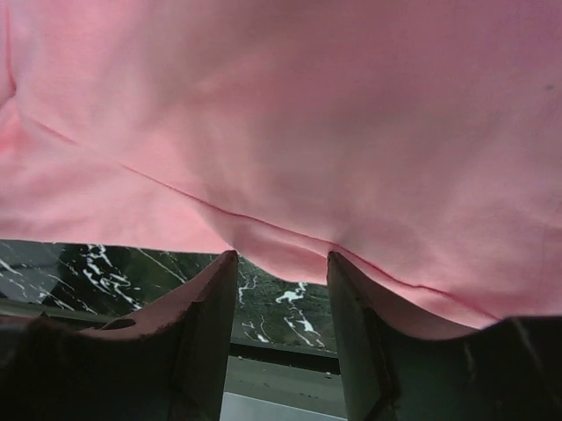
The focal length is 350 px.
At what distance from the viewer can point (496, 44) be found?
0.089 metres

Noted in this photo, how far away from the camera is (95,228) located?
206mm

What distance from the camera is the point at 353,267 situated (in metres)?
0.120

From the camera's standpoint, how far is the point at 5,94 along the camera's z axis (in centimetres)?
14.7

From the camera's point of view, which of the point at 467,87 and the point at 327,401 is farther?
the point at 327,401

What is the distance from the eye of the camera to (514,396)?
1.35 inches

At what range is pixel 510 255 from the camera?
130 mm

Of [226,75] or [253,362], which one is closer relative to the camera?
[226,75]

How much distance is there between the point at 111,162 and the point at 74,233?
8.1 centimetres

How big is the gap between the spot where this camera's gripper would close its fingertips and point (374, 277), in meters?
0.045

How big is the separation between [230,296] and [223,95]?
75mm

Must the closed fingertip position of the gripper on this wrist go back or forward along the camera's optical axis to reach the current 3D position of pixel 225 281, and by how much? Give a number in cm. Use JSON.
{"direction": "back", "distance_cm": 3.0}

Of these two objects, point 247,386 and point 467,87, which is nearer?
point 467,87

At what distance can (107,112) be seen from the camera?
0.460 ft

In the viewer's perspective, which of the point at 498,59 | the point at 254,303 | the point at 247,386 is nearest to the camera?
the point at 498,59

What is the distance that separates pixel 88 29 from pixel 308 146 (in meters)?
0.086

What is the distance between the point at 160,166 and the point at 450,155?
0.394 ft

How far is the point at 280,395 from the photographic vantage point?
0.372 meters

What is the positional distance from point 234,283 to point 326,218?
0.047 metres

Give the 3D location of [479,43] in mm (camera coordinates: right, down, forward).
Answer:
(52, -45, 90)

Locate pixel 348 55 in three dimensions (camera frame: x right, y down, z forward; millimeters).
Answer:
(19, -47, 102)

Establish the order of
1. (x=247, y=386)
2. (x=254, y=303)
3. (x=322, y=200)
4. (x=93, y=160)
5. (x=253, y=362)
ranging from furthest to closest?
1. (x=247, y=386)
2. (x=253, y=362)
3. (x=254, y=303)
4. (x=93, y=160)
5. (x=322, y=200)

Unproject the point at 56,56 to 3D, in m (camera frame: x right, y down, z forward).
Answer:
(-0.085, -0.059, 0.127)

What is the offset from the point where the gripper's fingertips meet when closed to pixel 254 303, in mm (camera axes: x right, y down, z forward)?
(-19, 42, 87)

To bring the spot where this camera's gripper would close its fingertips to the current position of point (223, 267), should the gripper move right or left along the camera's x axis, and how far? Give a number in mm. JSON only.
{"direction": "left", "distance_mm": 19}

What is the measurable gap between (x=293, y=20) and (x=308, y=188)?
6.1cm

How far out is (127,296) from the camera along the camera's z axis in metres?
0.292
